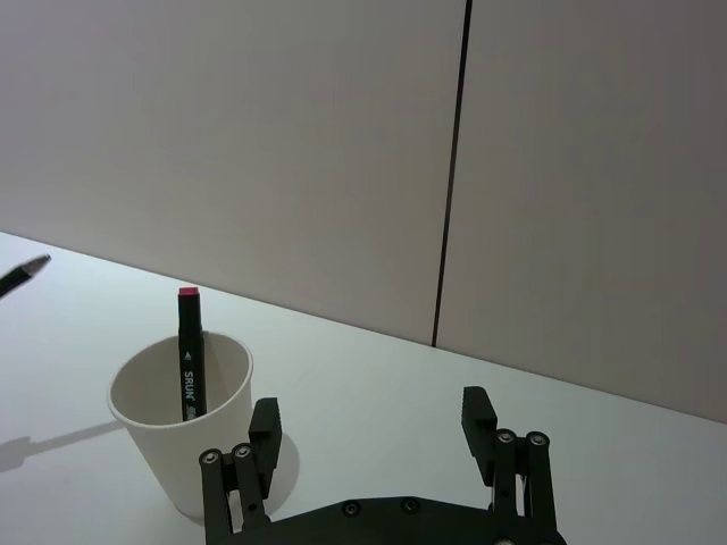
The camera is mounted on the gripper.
### From the camera, how far is the spot at pixel column 709, row 97 in inches? Return JSON.
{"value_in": 11.1}

### Length of the straight line joining the spot at pixel column 612, row 296 and the spot at pixel column 218, row 151 in inches? Return JSON.
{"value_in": 15.5}

### distance the spot at pixel column 340, row 452 and the spot at pixel column 709, row 97
(Unit: inches) Return JSON.
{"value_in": 14.6}

### Which one is more distant from the lens: the spot at pixel column 218, row 151 or the spot at pixel column 163, row 300? Return JSON.
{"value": "spot at pixel column 163, row 300"}

### Distance of the spot at pixel column 612, row 296 from camera < 20 inches? Return JSON.
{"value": true}

### what depth is the spot at pixel column 483, row 41 at
(Unit: inches) Return JSON.
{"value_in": 12.6}

### How far does the camera sit from the spot at pixel column 26, row 179 in inches? Return JSON.
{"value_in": 24.1}

